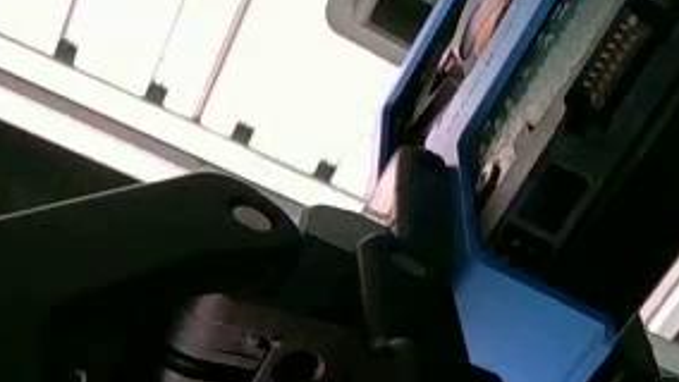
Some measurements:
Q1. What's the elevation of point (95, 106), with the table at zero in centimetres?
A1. 0.0 centimetres.

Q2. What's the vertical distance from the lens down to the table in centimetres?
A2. 40.3 centimetres.

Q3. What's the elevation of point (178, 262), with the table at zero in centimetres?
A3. 31.4 centimetres.

